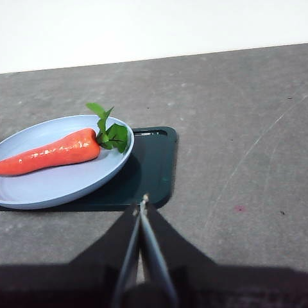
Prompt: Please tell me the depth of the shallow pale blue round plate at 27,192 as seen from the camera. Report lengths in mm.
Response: 339mm

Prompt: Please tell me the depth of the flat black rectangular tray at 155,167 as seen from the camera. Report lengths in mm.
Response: 359mm

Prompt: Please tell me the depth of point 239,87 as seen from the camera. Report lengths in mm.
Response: 535mm

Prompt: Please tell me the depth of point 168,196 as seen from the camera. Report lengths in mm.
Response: 312mm

